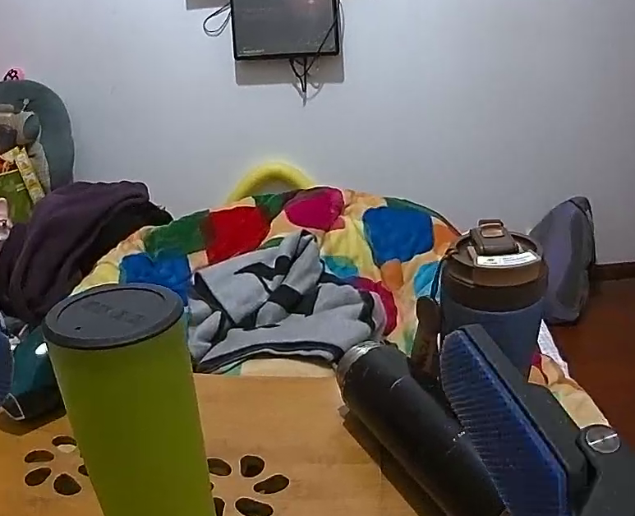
Q1. At what distance from the camera does the point at (x=126, y=223) appear?
[A] 0.80 meters
[B] 1.58 meters
[C] 1.12 meters
A1. C

Q2. At what distance from the camera does the point at (x=337, y=211) appear?
[A] 0.54 meters
[B] 1.10 meters
A2. B

Q3. At what distance from the camera does the point at (x=536, y=180) appear?
[A] 4.06 meters
[B] 0.46 meters
[C] 0.95 meters
[D] 1.97 meters
A3. D

Q4. At what distance from the camera does the point at (x=589, y=98) appear?
[A] 1.83 meters
[B] 3.96 meters
[C] 18.53 meters
[D] 8.56 meters
A4. A

Q5. At what distance from the camera does the point at (x=628, y=21) appear?
[A] 2.50 meters
[B] 1.70 meters
[C] 3.68 meters
A5. B

Q6. At what distance from the camera does the point at (x=234, y=224) appear?
[A] 1.04 meters
[B] 0.18 meters
[C] 0.32 meters
[D] 0.58 meters
A6. A

Q7. what depth is the point at (x=191, y=86) at
[A] 0.41 meters
[B] 4.11 meters
[C] 0.88 meters
[D] 1.91 meters
A7. D

Q8. What's the distance between the point at (x=628, y=21) and the point at (x=234, y=224)?
[A] 1.20 meters
[B] 1.89 meters
A8. B

